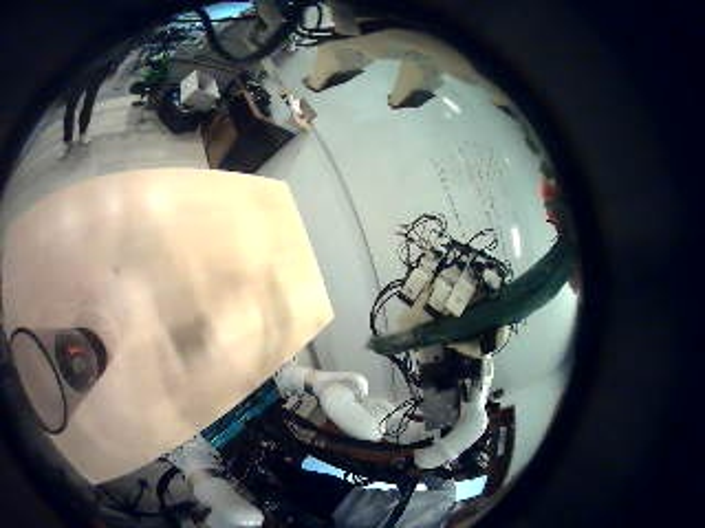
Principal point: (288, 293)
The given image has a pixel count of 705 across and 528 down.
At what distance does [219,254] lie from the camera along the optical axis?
461 mm

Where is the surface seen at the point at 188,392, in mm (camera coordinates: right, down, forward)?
(-248, 252, 334)

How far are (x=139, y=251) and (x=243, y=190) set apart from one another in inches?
16.93

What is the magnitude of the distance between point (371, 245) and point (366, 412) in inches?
39.28

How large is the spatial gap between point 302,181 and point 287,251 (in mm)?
880

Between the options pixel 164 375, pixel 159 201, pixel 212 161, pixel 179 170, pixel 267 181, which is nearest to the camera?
pixel 164 375

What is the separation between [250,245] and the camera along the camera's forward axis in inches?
21.52

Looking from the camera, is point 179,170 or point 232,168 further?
point 232,168

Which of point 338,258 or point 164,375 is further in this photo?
point 338,258

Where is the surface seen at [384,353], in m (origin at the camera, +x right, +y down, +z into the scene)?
(0.103, 0.064, 0.153)

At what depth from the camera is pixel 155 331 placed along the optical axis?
31.2 cm

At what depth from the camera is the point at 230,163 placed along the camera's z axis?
1.139 meters

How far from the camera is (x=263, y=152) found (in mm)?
1151

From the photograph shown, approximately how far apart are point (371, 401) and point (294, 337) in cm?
35.1

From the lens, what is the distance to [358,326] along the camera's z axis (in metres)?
1.263

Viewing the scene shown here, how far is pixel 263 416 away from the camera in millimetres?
520

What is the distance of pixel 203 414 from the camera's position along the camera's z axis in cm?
34.3

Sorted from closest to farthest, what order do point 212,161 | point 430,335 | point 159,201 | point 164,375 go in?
point 430,335, point 164,375, point 159,201, point 212,161

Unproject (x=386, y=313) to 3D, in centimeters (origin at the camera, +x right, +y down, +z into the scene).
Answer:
(71.7, 15.1, 107.4)

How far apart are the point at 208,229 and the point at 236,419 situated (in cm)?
61.3

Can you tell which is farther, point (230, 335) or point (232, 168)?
point (232, 168)

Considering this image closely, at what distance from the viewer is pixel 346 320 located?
1.314m

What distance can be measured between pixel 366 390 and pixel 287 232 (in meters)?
0.664
